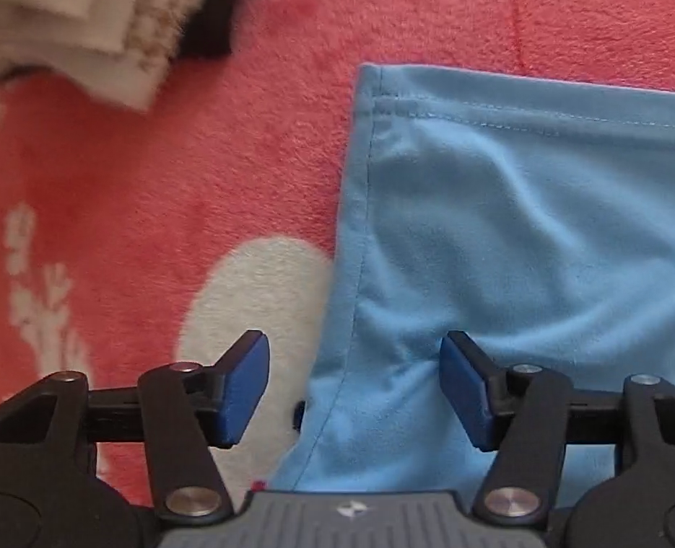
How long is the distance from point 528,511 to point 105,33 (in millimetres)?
195

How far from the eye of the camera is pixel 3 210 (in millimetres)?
247

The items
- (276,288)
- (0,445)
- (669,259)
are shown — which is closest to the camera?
(0,445)

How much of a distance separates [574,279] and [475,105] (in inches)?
2.46

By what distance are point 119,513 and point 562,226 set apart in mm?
136

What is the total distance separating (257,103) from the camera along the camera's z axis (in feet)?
0.663

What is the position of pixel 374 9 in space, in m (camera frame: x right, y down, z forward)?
(0.014, -0.103, 0.192)

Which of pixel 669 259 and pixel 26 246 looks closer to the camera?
pixel 669 259

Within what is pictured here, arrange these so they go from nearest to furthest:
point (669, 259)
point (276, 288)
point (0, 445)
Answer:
point (0, 445), point (669, 259), point (276, 288)

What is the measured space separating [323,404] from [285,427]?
0.092 ft

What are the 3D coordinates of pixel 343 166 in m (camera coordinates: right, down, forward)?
(0.002, -0.035, 0.171)

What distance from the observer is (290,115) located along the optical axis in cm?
19.6

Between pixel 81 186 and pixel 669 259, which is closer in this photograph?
pixel 669 259

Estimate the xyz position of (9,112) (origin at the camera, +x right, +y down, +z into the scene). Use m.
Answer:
(-0.192, -0.088, 0.260)

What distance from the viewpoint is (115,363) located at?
0.205 meters

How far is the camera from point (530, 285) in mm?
149

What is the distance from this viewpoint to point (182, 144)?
8.29 inches

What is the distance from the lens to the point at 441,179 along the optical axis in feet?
0.523

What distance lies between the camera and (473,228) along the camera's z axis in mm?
156

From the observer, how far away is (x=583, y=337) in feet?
0.459

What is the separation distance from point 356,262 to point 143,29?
0.407 ft

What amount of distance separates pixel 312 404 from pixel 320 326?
3.0cm

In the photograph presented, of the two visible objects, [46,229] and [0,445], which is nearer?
[0,445]
